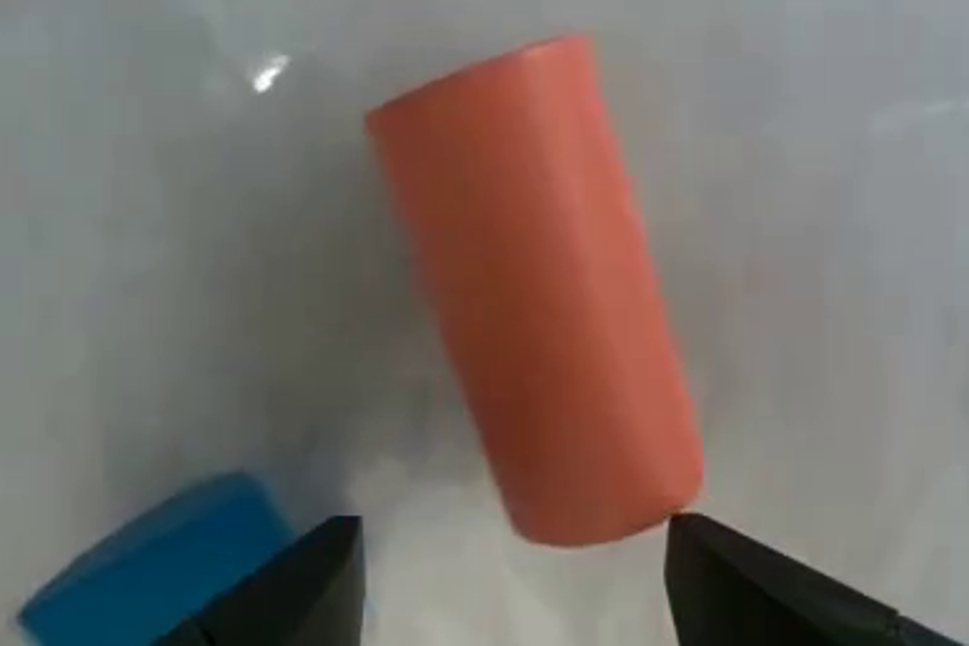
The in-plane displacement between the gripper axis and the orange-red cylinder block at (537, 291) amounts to 0.1 cm to the left and 3.5 cm up.
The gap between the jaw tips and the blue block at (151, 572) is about 5.3 cm.
